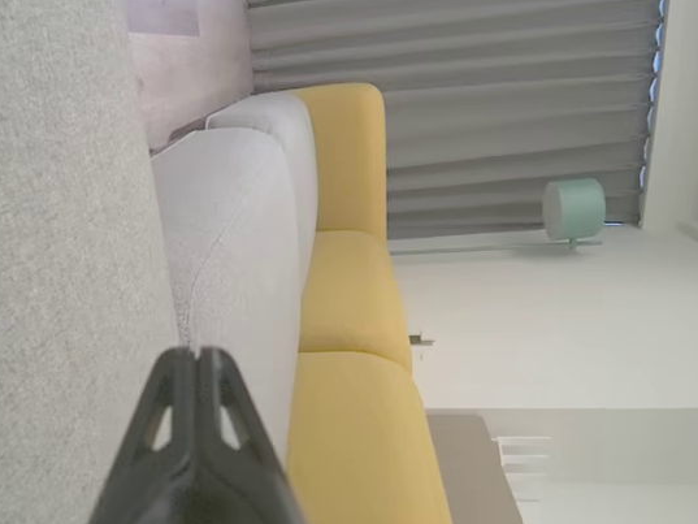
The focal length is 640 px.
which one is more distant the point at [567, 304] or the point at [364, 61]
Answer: the point at [364, 61]
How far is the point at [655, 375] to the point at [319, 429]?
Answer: 4.5 feet
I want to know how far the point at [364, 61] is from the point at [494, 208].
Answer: 3.6 feet
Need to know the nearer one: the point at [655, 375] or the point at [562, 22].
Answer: the point at [655, 375]
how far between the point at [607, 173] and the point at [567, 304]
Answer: 4.1 feet
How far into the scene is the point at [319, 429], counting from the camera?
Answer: 4.6 feet
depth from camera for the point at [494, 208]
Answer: 12.8 feet
